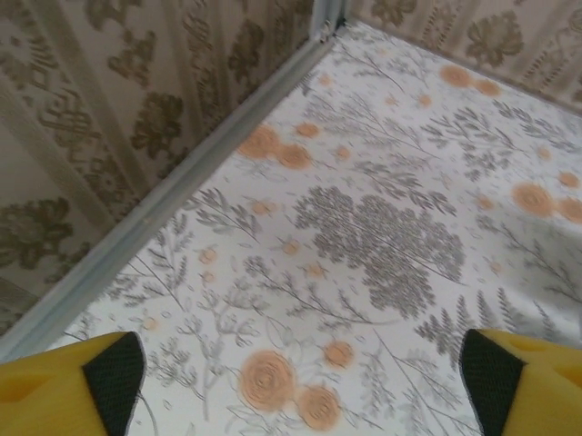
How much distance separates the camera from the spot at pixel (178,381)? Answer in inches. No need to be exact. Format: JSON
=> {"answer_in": 10}
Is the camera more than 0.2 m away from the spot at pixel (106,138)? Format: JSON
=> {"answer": true}
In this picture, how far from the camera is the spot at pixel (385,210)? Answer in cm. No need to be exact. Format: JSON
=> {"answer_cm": 33}
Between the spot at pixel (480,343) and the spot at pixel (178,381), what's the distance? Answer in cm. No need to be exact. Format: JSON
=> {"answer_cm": 22}
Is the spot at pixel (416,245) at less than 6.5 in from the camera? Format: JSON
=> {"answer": false}
